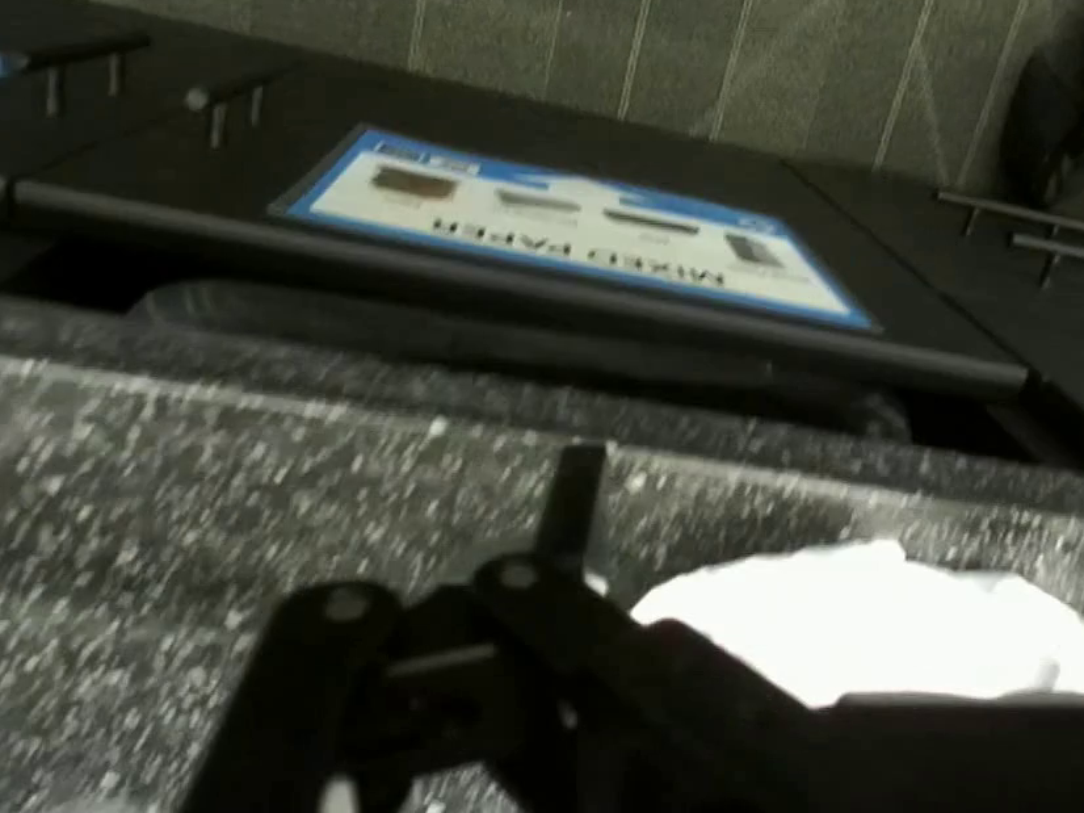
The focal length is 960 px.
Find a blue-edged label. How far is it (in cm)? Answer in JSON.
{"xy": [404, 191], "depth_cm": 50.8}
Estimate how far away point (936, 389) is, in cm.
46.7
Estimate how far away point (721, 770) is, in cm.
7.9
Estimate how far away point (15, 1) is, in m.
0.802
